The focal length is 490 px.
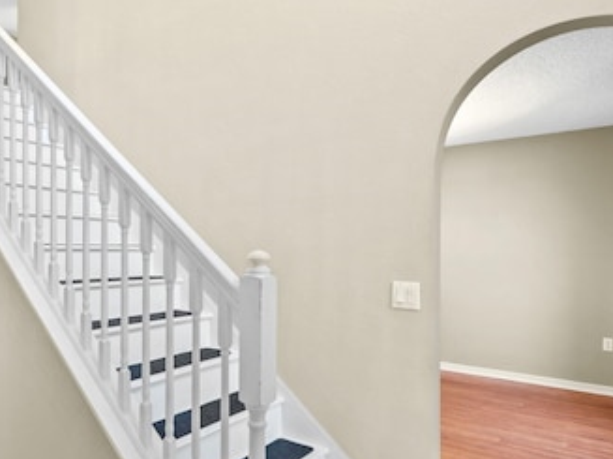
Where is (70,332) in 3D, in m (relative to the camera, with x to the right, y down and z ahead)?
(-0.91, 0.40, 1.75)

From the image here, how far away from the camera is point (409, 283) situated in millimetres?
2130

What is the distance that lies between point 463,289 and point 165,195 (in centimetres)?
388

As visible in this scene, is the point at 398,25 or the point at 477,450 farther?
the point at 477,450

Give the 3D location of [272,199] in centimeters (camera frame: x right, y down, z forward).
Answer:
(-19, -15, 246)

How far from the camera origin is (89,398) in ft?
5.27

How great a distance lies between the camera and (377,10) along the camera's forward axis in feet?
7.34

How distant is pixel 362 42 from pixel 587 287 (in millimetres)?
3962

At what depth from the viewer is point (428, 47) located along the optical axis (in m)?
2.13

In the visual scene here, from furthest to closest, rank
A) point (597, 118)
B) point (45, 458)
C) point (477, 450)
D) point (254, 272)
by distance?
1. point (597, 118)
2. point (477, 450)
3. point (45, 458)
4. point (254, 272)

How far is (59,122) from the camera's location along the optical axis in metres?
1.89

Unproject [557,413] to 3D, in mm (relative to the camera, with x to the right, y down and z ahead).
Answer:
(2010, 1524, 4359)

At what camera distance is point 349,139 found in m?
2.27

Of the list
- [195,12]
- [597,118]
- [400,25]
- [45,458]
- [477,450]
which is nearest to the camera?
[45,458]

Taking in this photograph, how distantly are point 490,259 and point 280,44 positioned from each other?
3900mm

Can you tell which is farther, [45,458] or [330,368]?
[330,368]

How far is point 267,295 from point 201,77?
1.74m

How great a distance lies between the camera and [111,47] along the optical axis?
3111 mm

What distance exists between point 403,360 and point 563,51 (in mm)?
2226

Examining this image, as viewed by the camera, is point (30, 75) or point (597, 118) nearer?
point (30, 75)

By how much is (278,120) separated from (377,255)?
2.72ft

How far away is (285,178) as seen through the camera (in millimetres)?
2427

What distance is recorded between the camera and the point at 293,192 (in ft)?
7.90
